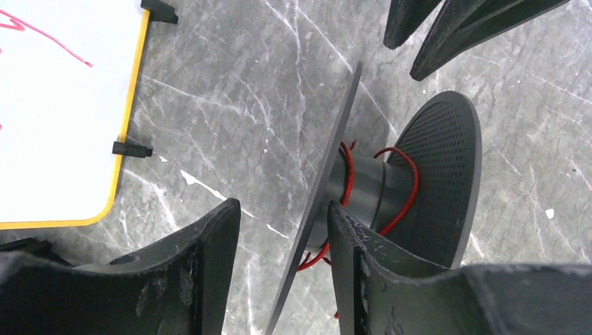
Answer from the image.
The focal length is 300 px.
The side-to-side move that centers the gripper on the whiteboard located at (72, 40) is 7.7 inches left.
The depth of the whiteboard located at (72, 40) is 10.6 inches.
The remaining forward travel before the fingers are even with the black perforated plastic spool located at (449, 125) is 2.3 inches.
